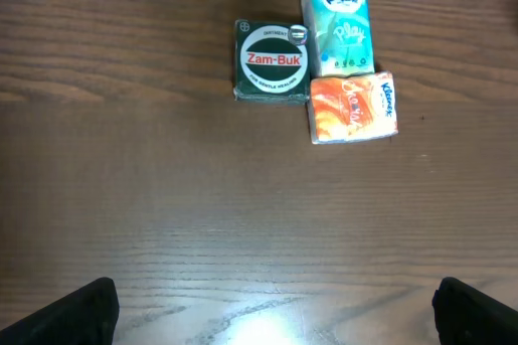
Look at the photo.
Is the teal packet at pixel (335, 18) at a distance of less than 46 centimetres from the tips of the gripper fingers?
Yep.
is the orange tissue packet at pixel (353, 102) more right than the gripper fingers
Yep.
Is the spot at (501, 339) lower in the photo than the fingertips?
Yep.
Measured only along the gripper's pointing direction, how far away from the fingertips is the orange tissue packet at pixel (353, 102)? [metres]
Looks like 0.204 metres.
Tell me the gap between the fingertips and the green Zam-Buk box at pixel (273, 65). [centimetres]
Approximately 21.8 centimetres.
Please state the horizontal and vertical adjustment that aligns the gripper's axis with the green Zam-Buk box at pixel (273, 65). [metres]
Go 0.001 metres left and 0.040 metres up.
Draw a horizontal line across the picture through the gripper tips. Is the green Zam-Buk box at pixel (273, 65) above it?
Yep.
